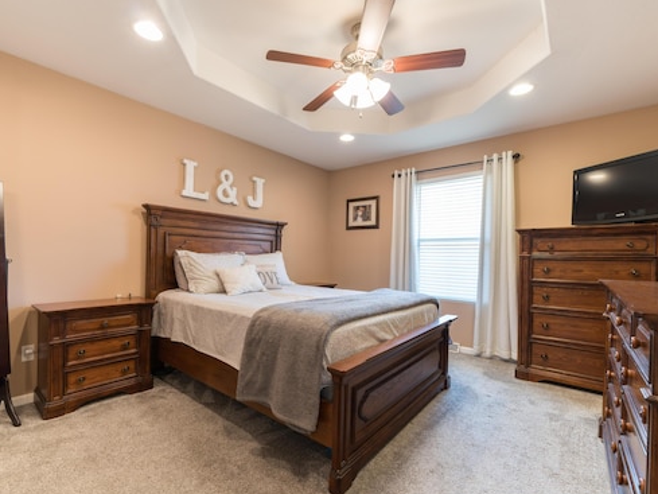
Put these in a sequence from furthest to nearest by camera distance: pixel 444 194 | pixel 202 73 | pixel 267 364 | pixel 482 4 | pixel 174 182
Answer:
pixel 444 194 → pixel 174 182 → pixel 202 73 → pixel 482 4 → pixel 267 364

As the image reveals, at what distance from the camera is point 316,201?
498 centimetres

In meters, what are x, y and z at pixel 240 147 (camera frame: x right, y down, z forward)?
(-1.05, -1.16, 3.88)

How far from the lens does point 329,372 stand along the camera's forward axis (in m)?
1.57

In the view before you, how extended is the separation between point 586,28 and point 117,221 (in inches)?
143

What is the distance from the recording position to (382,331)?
201 centimetres

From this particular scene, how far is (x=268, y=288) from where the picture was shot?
10.8 feet

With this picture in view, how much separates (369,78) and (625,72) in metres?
1.88

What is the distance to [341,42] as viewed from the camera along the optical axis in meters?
2.54

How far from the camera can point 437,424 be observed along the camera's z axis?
2.18m

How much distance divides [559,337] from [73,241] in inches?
163

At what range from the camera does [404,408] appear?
2.14m

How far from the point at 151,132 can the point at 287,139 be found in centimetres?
144

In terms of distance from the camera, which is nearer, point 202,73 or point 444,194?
point 202,73

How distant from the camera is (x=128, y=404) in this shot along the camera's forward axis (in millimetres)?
2349

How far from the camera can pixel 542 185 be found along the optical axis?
347 centimetres

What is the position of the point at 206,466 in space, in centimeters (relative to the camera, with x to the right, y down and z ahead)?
(-66, 118, 168)

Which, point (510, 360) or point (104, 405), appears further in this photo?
point (510, 360)

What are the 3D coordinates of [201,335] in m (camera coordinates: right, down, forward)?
(-0.93, 0.65, 2.33)

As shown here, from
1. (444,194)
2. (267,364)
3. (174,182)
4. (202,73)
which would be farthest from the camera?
(444,194)

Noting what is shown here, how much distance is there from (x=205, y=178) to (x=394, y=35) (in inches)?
88.9

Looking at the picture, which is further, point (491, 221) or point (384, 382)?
point (491, 221)

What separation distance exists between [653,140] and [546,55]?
1602 millimetres
